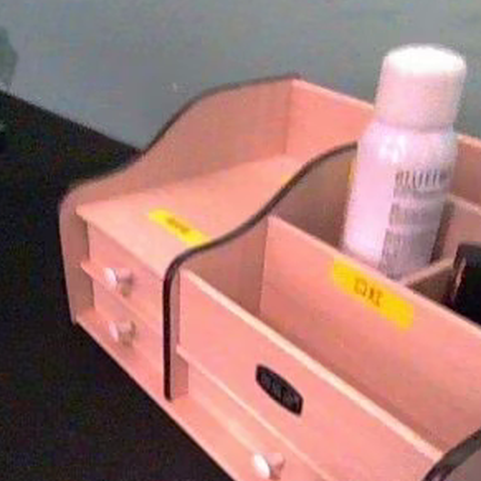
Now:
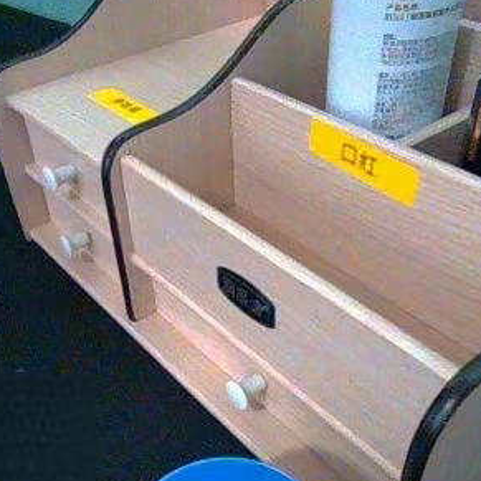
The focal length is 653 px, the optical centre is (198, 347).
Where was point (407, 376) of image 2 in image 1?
[405, 457]
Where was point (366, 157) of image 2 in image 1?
[374, 291]
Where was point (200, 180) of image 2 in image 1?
[236, 292]
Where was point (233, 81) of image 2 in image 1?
[270, 219]
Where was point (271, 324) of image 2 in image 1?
[299, 412]
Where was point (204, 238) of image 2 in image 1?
[247, 341]
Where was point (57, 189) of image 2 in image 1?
[114, 286]
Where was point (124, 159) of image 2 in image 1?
[184, 273]
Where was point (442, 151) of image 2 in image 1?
[429, 290]
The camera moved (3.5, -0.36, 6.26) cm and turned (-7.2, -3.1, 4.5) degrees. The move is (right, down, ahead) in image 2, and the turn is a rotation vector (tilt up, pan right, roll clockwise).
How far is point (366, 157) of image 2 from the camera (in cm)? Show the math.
Same point in image 1: (374, 291)
Lens distortion: small
With the camera's turn undone = (374, 291) rotated by (7.2, 3.1, -4.5) degrees = (408, 190)
Disparity in x = 408 − 366 = 42 px
Pixels from centre = 408 − 198 = 210 px
Depth = (focal length × move right − pixels from centre × move ahead) / disparity = (653 × 3.5 − 210 × 6.26) / 42 = (2285.5 − 1314.6) / 42 = 970.9 / 42 = 23.1 cm
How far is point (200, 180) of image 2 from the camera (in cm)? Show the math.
Same point in image 1: (236, 292)
Lens distortion: small
With the camera's turn undone = (236, 292) rotated by (7.2, 3.1, -4.5) degrees = (265, 203)
Disparity in x = 265 − 200 = 65 px
Pixels from centre = 265 − 198 = 67 px
Depth = (focal length × move right − pixels from centre × move ahead) / disparity = (653 × 3.5 − 67 × 6.26) / 65 = (2285.5 − 419.42) / 65 = 1866.08 / 65 = 28.7 cm
